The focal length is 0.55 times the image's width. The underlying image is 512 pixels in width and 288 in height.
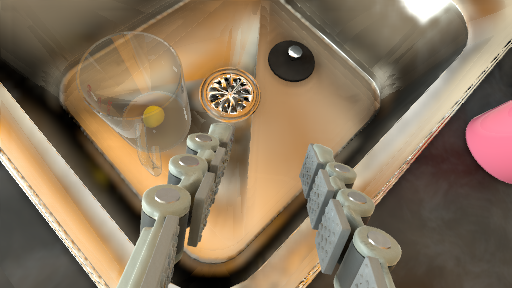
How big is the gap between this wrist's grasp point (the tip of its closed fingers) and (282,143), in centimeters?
27.8

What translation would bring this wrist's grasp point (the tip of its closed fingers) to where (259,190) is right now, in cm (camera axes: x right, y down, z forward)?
(-0.1, 5.2, 24.9)

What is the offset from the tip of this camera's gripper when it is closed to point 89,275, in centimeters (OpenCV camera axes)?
(-11.8, 7.6, 4.6)

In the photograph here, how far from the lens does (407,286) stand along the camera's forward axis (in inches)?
8.61

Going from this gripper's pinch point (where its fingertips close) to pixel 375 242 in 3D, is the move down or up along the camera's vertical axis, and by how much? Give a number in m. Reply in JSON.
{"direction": "down", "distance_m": 0.019}

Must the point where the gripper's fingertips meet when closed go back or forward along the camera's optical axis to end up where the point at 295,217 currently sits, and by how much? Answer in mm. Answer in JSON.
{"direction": "forward", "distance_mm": 118}

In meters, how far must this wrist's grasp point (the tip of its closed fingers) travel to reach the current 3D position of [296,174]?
0.27

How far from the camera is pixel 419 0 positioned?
13.48 inches

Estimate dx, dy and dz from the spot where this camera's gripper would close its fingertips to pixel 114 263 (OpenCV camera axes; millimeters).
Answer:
(-103, 70, 49)

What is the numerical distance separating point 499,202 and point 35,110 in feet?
1.36

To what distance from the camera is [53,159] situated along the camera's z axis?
0.22 m

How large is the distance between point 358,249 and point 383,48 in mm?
401

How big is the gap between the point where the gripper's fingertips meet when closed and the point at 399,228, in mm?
148

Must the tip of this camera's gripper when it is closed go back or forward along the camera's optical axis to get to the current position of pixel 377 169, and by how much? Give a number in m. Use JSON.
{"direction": "forward", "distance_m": 0.094}

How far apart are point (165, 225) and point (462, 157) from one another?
0.28m

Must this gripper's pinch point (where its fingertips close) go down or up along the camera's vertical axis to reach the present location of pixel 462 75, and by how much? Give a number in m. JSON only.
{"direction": "up", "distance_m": 0.080}

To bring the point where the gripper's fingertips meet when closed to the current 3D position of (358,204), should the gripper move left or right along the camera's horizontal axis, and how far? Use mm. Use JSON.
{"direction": "right", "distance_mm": 33}

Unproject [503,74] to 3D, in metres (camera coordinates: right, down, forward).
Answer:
(0.253, -0.071, 0.296)

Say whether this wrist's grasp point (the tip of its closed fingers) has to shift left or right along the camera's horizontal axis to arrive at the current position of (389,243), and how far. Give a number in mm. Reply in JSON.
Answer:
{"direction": "right", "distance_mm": 37}

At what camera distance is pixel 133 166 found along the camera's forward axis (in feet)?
1.28
